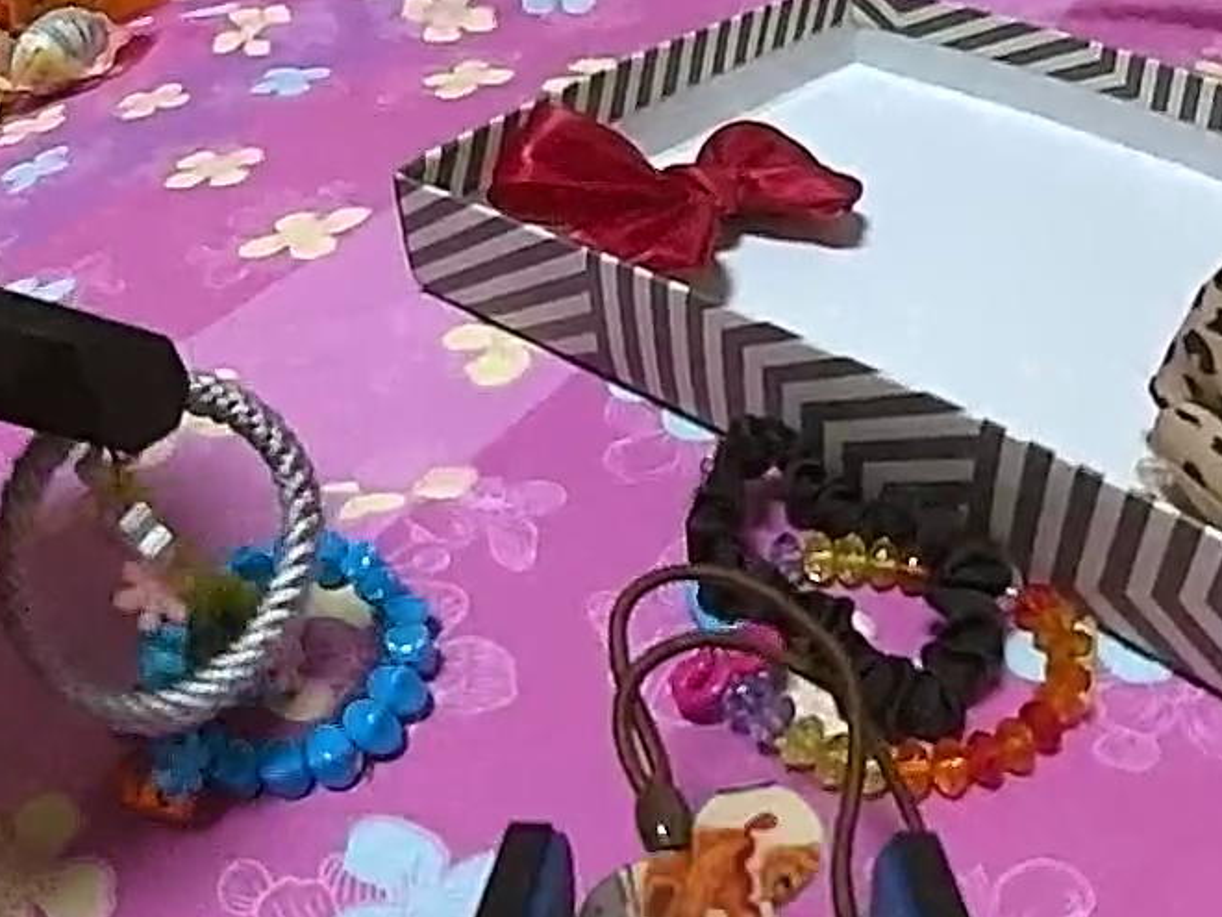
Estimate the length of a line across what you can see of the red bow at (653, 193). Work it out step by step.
Physical size ≈ 9.9 cm
Edges: (492, 180), (850, 211)
Size in pixels = √((850 − 492)² + (211 − 180)²) = 359 px
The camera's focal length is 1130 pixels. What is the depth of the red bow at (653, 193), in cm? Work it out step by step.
Depth = focal length × physical size ÷ size in pixels = 1130 × 9.9 ÷ 359 = 31.2 cm
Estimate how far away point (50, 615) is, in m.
0.225
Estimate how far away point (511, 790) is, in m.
0.193
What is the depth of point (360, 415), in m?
0.270
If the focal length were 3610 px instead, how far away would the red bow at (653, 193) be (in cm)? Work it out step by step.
Depth = focal length × physical size ÷ size in pixels = 3610 × 9.9 ÷ 359 = 99.6 cm
